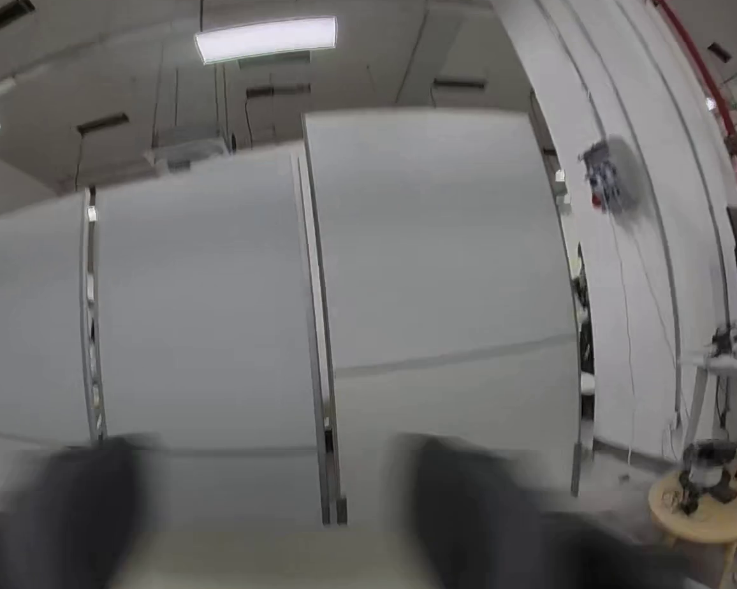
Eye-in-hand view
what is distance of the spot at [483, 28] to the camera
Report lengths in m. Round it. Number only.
5.2

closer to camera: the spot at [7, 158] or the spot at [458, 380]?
spot at [458, 380]

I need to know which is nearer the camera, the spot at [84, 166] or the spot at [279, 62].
spot at [279, 62]

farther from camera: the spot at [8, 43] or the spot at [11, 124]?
spot at [11, 124]

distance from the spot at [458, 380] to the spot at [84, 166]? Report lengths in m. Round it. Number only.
9.3

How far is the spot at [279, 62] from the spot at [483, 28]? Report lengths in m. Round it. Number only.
3.7

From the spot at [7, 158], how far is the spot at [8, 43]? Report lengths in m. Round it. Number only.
4.1

